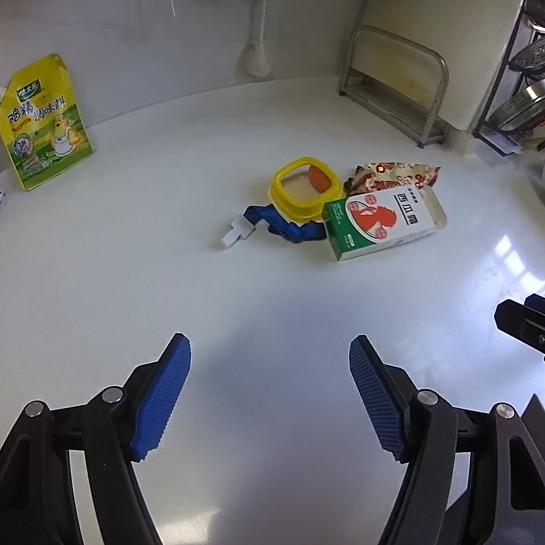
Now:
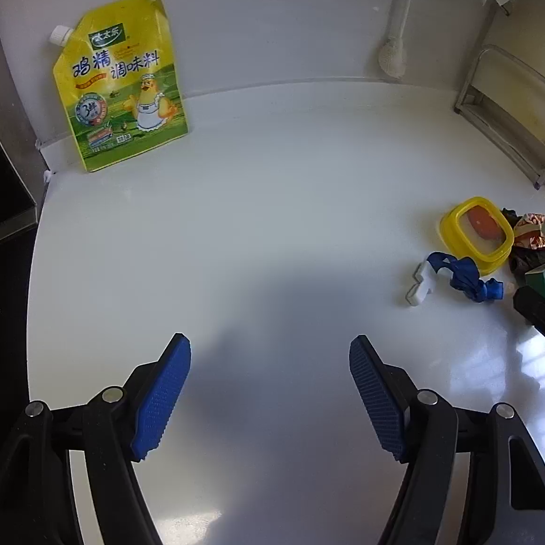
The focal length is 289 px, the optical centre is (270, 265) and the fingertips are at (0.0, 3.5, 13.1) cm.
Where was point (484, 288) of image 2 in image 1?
[294, 229]
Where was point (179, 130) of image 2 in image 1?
[86, 152]
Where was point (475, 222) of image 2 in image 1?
[311, 179]
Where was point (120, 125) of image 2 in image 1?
[43, 154]
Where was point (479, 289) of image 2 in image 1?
[288, 229]
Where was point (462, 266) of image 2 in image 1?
[266, 213]
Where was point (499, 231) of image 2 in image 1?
[328, 182]
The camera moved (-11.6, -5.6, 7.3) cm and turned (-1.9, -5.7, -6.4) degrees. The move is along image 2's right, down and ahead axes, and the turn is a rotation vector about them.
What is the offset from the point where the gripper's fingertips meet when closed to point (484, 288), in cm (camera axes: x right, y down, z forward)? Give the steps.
Same point in image 1: (294, 229)
Lens distortion: too large to triangulate
Depth by eye ≈ 18.0 cm
Right of the camera ≈ 16.7 cm
Down from the camera ≈ 1.9 cm
From the fingertips = (right, down, depth) - fingertips = (16.7, 1.9, 18.0) - (0.0, 3.5, 13.1) = (16.7, -1.6, 4.9) cm
Between the fingers? no
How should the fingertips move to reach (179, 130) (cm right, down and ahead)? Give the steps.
Same point in image 1: (86, 152)
Lens distortion: too large to triangulate
Depth by eye ≈ 28.8 cm
Right of the camera ≈ -10.2 cm
Down from the camera ≈ -15.1 cm
From the fingertips = (right, down, depth) - fingertips = (-10.2, -15.1, 28.8) - (0.0, 3.5, 13.1) = (-10.2, -18.6, 15.7) cm
Between the fingers? no
